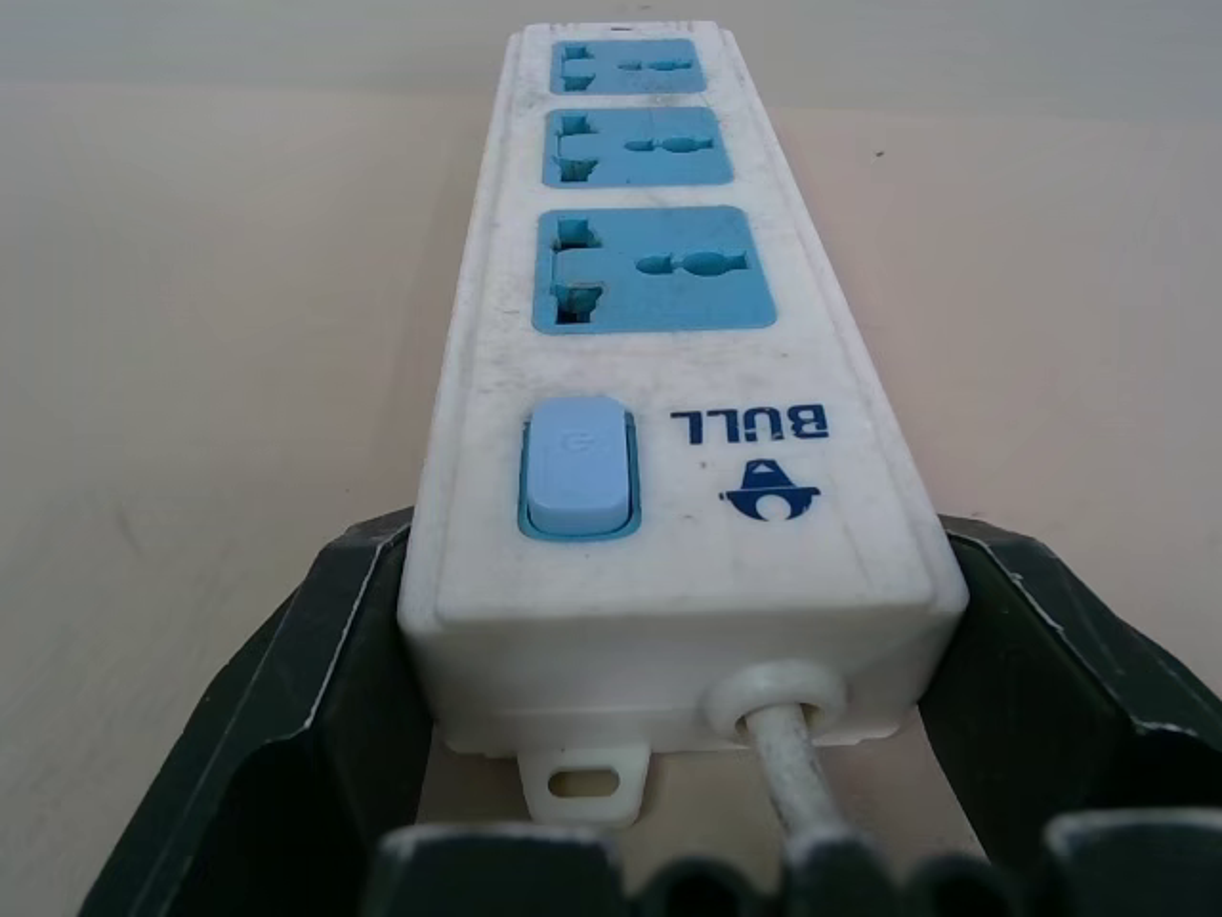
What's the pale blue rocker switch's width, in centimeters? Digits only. 1.1
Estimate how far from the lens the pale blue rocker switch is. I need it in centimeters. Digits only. 7.8
